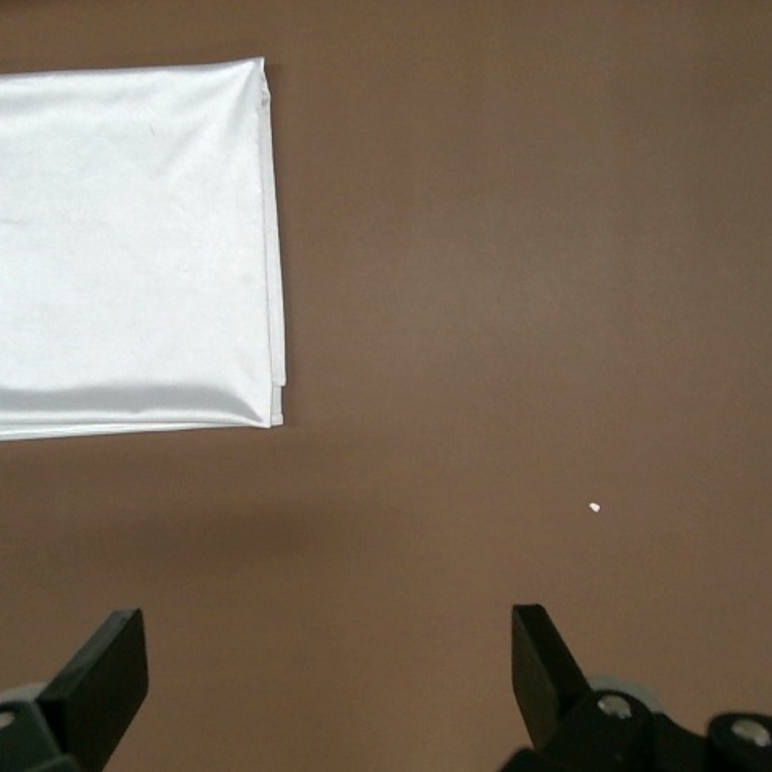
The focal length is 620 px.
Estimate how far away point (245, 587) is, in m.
0.62
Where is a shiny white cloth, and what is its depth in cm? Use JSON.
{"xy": [66, 232], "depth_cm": 60.2}
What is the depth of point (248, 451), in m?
0.61
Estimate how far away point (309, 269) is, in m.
0.61
